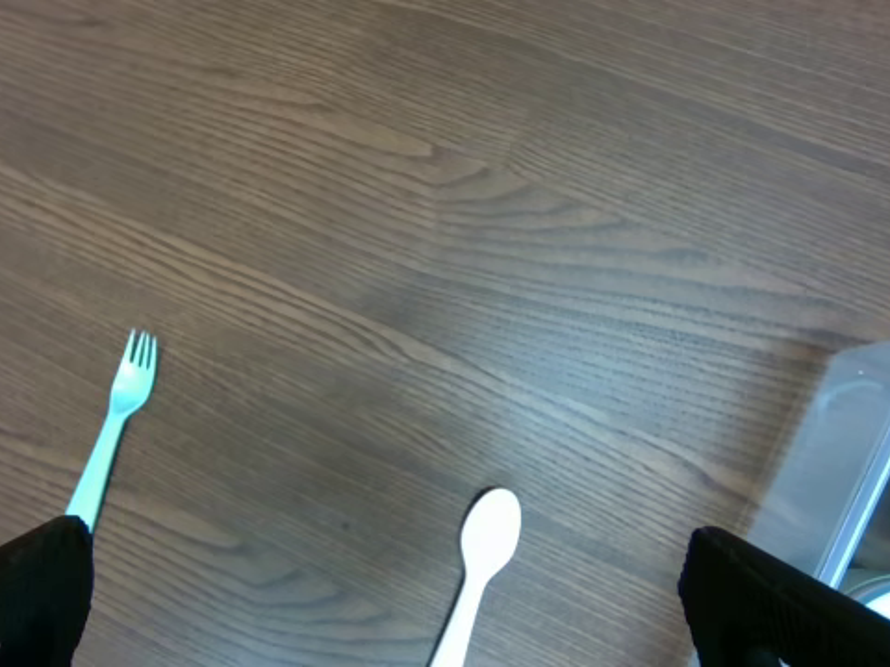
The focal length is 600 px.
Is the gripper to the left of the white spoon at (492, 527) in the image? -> yes
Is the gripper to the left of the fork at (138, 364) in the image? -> no
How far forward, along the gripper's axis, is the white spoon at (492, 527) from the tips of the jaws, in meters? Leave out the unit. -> 0.204
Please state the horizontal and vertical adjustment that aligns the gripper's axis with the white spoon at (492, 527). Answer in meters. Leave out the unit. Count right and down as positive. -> [0.060, 0.191]
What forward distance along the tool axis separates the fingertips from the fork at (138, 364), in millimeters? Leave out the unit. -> 270
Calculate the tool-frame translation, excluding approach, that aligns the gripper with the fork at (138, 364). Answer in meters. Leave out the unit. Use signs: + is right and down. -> [-0.166, 0.116]
